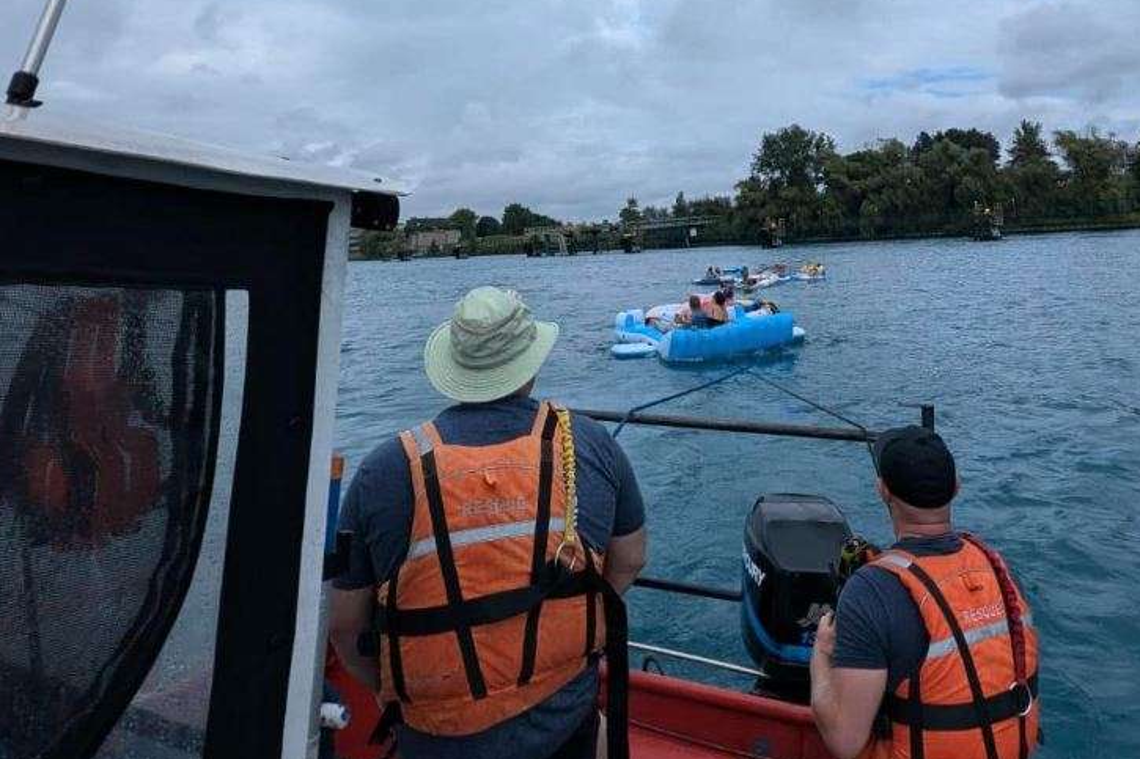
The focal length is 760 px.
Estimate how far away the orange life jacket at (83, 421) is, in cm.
121.5
